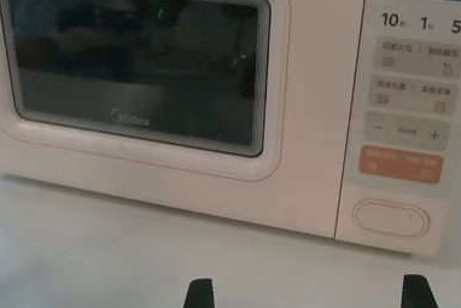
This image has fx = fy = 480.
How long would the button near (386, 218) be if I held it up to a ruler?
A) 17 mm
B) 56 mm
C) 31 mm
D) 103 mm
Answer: B) 56 mm
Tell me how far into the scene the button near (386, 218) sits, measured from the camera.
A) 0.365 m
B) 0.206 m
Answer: A) 0.365 m
